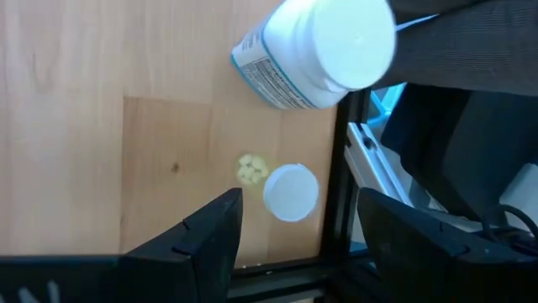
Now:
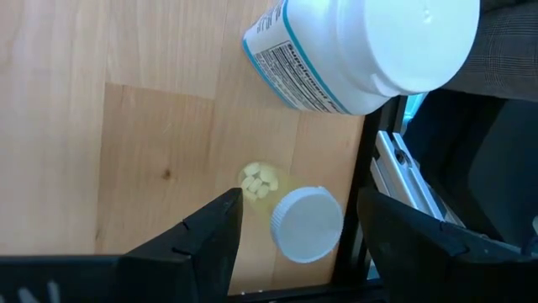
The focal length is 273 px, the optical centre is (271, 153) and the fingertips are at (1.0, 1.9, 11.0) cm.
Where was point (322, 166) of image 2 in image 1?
[303, 154]
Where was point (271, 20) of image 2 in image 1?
[252, 41]
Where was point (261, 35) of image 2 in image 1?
[246, 52]
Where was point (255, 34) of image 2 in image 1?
[240, 51]
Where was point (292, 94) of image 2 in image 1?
[273, 96]
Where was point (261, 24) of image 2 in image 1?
[244, 44]
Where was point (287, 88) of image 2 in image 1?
[269, 91]
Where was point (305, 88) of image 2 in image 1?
[282, 91]
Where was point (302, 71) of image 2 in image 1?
[278, 78]
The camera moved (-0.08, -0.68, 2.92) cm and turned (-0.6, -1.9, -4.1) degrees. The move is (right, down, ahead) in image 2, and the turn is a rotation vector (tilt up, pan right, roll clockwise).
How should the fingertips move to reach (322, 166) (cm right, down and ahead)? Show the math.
Match in image 1: (303, 154)
Lens distortion: small
Corrected for the turn = (303, 154) rotated by (0.6, 1.9, 4.1) degrees = (312, 154)
Disparity in y = 154 - 166 = -12 px
Pixels from centre = 154 - 153 = 1 px
Depth = (focal length * move down - pixels from centre * move ahead) / disparity = (273 * (-0.68) - 1 * 2.92) / (-12) = (-185.64 - 2.92) / (-12) = -188.56 / (-12) = 15.7 cm
Right of the camera = (x - centre x) * depth / focal length = (322 - 271) * 15.7 / 273 = 2.9 cm
Down from the camera = (y - centre y) * depth / focal length = (166 - 153) * 15.7 / 273 = 0.7 cm
From the fingertips = (right, down, depth) - fingertips = (2.9, 0.7, 15.7) - (1.0, 1.9, 11.0) = (1.9, -1.2, 4.7) cm
Between the fingers? no
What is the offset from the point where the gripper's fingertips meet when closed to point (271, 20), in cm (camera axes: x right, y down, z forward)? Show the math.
Match in image 1: (252, 41)
Lens distortion: small
Corrected for the turn = (252, 41) rotated by (0.6, 1.9, 4.1) degrees = (269, 37)
Disparity in y = 37 - 20 = 17 px
Pixels from centre = 37 - 153 = -116 px
Depth = (focal length * move down - pixels from centre * move ahead) / disparity = (273 * (-0.68) - (-116) * 2.92) / 17 = (-185.64 - (-338.72)) / 17 = 153.08 / 17 = 9.0 cm
Right of the camera = (x - centre x) * depth / focal length = (271 - 271) * 9.0 / 273 = 0.0 cm
Down from the camera = (y - centre y) * depth / focal length = (20 - 153) * 9.0 / 273 = -4.4 cm
From the fingertips = (right, down, depth) - fingertips = (0.0, -4.4, 9.0) - (1.0, 1.9, 11.0) = (-1.0, -6.3, -2.0) cm
Between the fingers? no
